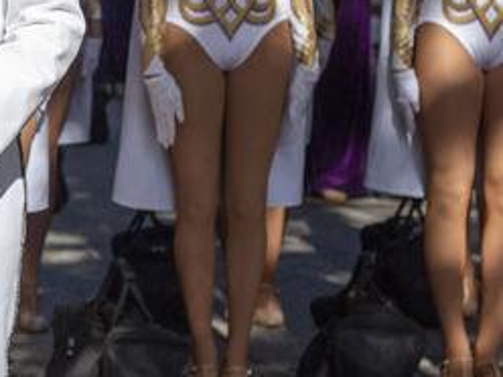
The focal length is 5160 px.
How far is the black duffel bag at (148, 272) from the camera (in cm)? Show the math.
Opposite edges: (140, 212), (155, 322)
Real span ≈ 36.1 cm
Span in pixels = √((155 - 140)² + (322 - 212)²) = 111 px
Depth = focal length × real span / span in pixels = 5160 × 36.1 / 111 = 1678.2 cm
